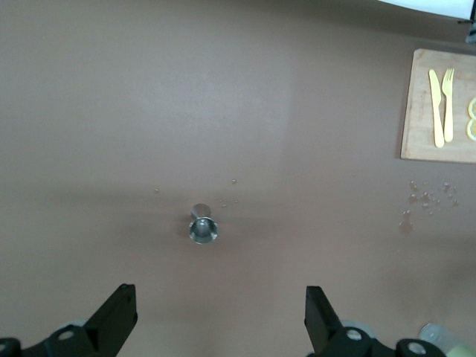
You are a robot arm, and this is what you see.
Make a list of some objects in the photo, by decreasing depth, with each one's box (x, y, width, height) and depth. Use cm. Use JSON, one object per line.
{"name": "wooden cutting board", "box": [401, 49, 75, 114], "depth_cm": 64.2}
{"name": "wooden fork", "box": [442, 68, 12, 74], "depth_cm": 62.9}
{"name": "wooden knife", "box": [428, 69, 17, 79], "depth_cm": 62.9}
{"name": "small metal cup", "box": [189, 204, 29, 41], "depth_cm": 50.1}

